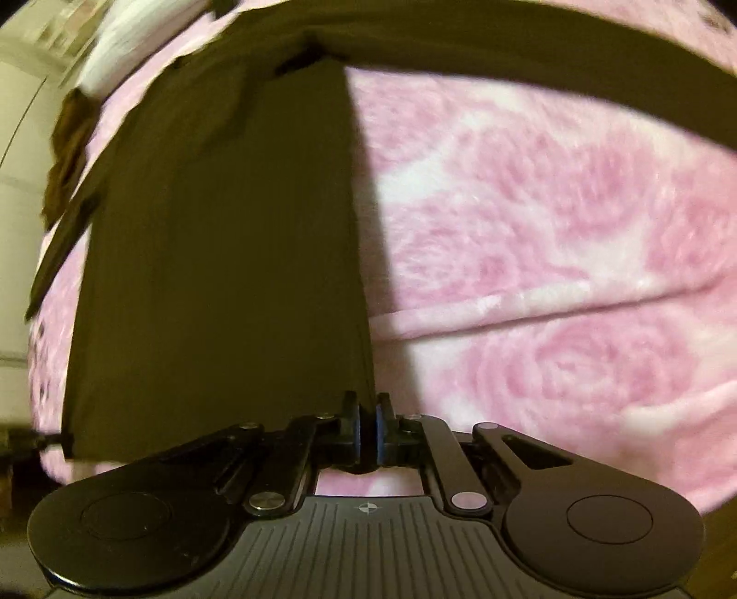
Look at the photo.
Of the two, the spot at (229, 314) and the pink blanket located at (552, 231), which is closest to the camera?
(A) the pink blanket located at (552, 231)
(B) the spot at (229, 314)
A
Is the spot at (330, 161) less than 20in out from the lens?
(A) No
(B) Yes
B
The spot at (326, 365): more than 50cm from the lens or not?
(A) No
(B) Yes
A
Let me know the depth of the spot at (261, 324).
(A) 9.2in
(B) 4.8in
A
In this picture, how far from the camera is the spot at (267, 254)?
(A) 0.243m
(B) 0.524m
A
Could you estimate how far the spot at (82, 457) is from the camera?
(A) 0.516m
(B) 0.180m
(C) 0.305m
C
